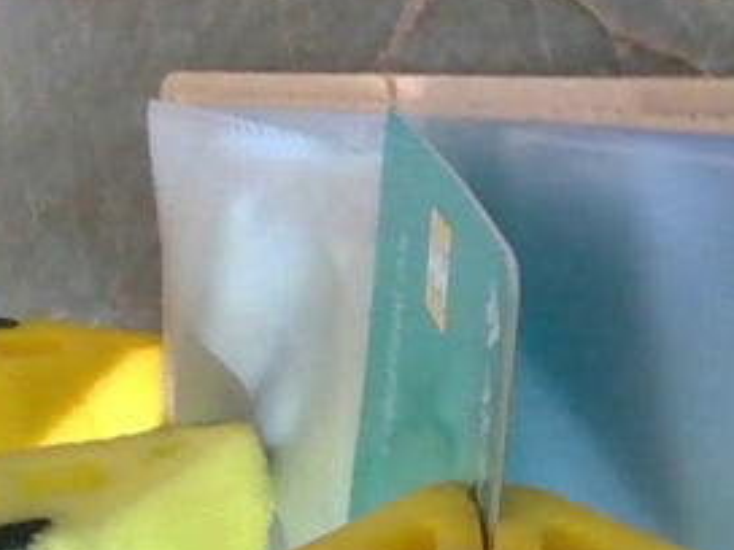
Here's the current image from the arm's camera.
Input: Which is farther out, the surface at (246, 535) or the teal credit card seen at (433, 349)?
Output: the surface at (246, 535)
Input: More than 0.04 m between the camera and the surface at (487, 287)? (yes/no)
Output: yes
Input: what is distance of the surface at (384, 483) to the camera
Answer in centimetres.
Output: approx. 12.6 cm
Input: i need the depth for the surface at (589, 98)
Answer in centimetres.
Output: approx. 10.6 cm
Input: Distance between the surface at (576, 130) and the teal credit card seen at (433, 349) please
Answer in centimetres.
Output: approx. 2.7 cm
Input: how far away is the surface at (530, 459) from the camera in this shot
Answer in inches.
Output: approx. 4.4 in
